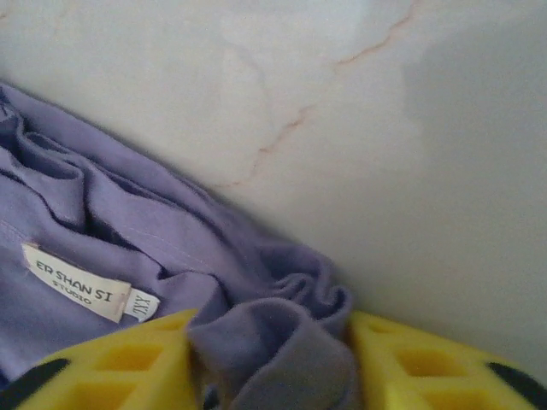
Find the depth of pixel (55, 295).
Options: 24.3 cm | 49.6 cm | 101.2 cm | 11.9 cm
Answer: 11.9 cm
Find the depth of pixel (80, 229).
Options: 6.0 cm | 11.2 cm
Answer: 11.2 cm
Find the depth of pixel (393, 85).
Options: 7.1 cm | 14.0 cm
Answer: 7.1 cm
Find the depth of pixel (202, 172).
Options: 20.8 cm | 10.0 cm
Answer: 10.0 cm
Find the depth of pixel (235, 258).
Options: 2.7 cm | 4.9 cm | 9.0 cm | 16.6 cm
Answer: 9.0 cm
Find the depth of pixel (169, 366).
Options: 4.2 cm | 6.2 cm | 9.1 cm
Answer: 6.2 cm
